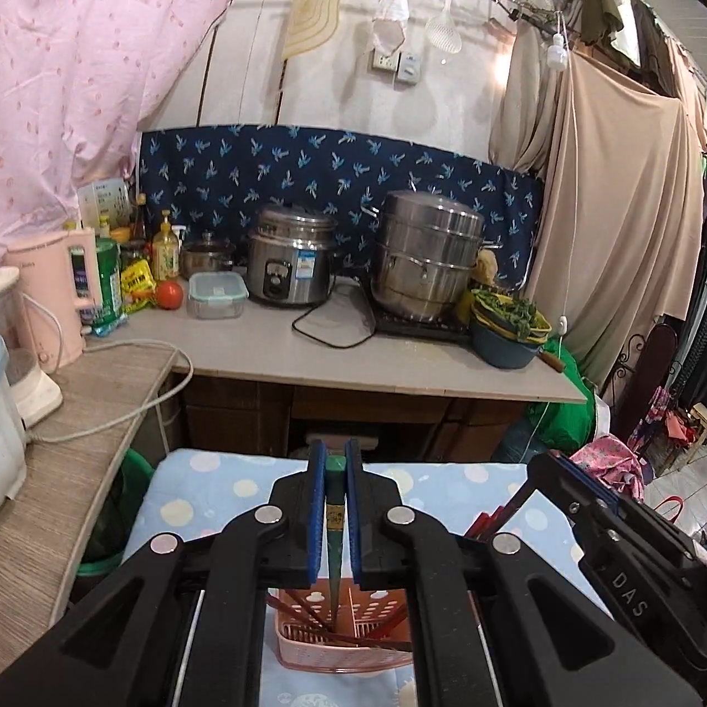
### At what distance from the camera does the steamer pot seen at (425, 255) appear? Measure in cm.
76.9 centimeters from the camera.

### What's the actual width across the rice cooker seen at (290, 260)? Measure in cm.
About 23.0 centimeters across.

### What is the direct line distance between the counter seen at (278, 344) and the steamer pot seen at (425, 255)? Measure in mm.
Around 405 millimeters, point to point.

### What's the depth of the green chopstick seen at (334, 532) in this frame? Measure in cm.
11.4 centimeters.

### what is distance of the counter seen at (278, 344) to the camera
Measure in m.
Close to 0.758 meters.

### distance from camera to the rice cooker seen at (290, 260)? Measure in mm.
It's about 840 millimeters away.

